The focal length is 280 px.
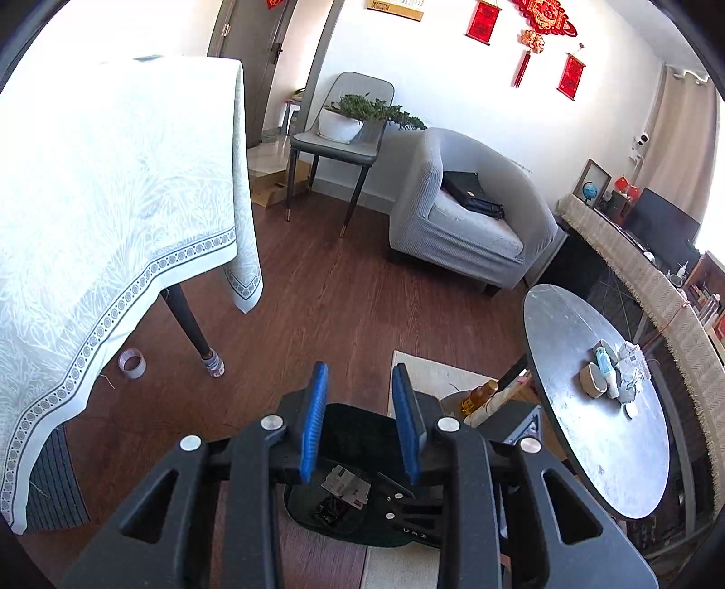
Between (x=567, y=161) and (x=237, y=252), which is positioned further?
(x=567, y=161)

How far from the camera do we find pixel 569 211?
1.366 m

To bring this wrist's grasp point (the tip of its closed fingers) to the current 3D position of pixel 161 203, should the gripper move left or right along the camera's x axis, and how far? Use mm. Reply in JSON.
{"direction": "left", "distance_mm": 220}

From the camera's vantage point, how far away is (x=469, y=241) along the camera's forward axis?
1.112 m

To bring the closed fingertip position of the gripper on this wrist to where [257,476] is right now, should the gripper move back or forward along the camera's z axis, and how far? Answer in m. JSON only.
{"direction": "back", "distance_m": 0.073}

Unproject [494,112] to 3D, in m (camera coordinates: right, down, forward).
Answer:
(0.783, -1.091, 1.209)

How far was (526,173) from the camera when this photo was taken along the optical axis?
4.581 ft

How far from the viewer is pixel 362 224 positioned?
5.102 ft

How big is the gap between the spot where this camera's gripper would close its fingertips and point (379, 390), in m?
0.718

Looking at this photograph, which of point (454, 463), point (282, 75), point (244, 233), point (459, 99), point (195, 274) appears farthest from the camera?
point (282, 75)

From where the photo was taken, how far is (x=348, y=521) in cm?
49.2

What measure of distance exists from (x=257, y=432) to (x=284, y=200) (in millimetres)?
1628

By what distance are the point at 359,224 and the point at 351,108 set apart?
2.200ft

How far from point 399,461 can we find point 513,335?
97.9 centimetres

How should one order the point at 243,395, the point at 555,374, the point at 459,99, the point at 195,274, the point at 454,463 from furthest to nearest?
the point at 459,99, the point at 243,395, the point at 195,274, the point at 555,374, the point at 454,463

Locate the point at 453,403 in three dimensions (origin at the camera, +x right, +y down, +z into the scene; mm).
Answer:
(246, 272, 671)

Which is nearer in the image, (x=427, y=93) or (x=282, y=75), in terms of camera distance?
(x=427, y=93)

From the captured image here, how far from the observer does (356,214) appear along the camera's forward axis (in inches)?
63.65

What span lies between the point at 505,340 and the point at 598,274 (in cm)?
105.2

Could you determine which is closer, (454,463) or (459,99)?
(454,463)

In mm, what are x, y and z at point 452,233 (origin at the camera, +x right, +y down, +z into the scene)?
(387, -278, 1100)

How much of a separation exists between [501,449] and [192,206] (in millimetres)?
365

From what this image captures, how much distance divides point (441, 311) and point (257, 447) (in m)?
1.168

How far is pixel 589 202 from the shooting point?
4.260 ft

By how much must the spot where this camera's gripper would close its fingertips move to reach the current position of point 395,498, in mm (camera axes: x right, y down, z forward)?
(32, 145, 73)

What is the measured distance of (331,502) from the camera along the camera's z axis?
512mm

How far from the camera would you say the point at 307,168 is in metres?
1.582
